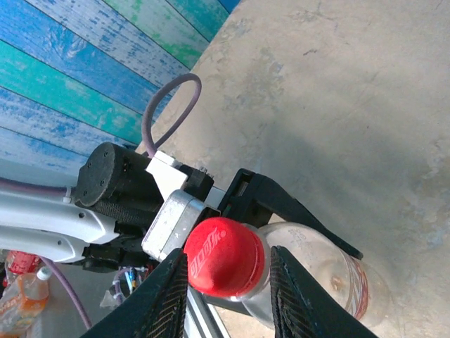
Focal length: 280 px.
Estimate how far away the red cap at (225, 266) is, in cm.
10.7
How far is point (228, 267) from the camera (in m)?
0.10
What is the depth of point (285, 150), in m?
0.40
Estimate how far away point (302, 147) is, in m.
0.38
